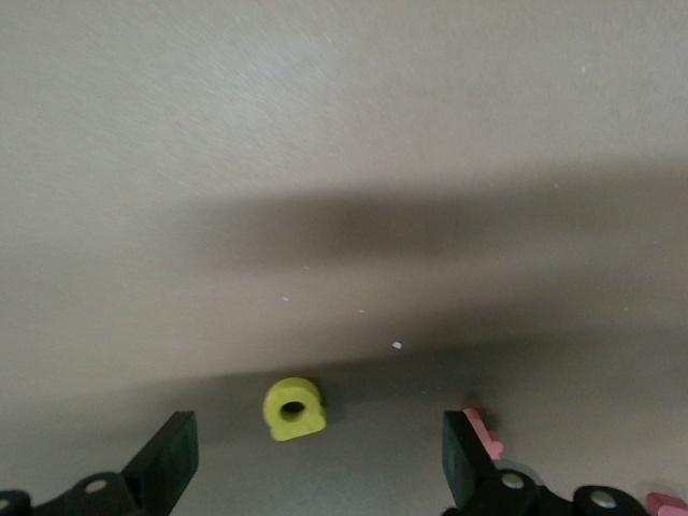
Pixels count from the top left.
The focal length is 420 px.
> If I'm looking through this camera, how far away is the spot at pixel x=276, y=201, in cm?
Somewhere near 16.7 centimeters.
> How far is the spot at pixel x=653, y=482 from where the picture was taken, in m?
Somewhere near 0.213 meters.
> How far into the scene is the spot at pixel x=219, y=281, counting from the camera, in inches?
Roughly 6.8 inches.
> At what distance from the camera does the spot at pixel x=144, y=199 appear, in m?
Its depth is about 0.162 meters.
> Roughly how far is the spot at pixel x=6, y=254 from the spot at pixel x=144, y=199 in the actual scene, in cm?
They're about 5.9 centimeters apart.
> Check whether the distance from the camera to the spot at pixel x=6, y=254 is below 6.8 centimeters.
no
